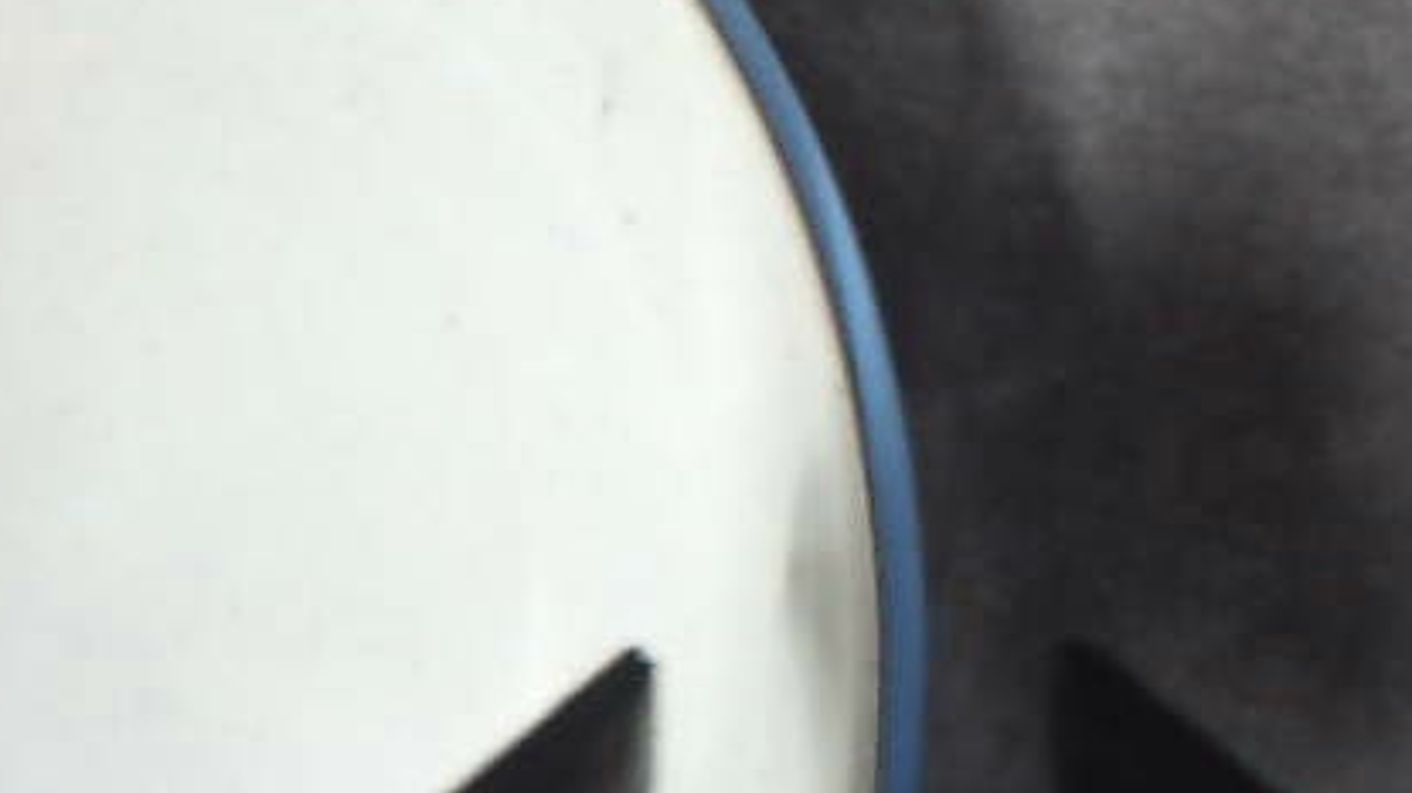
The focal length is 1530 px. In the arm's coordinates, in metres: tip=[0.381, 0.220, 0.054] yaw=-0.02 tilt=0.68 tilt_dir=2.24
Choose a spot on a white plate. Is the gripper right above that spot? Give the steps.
White plate: at (175, 199)
Spot straight below the gripper: (859, 697)
Error right in the image ≈ -0.086 m
Error up in the image ≈ 0.049 m
Image right, in the arm's axes = (cos(yaw), sin(yaw)) = (cos(-0.02), sin(-0.02)) = (1.000, -0.020)
Image up, in the arm's axes = (-sin(yaw), cos(yaw)) = (0.020, 1.000)
Move = error right × image right + error up × image up = -0.086 × (1.000, -0.020) + 0.049 × (0.020, 1.000) = (-0.085, 0.051) m
Goal = tip + move = (0.381, 0.220) + (-0.085, 0.051) = (0.296, 0.271) m
Distance to move = √((-0.085)² + 0.051²) = 0.099 m
Lined up (within 0.02 m)? 0.099 ≥ 0.02, so no
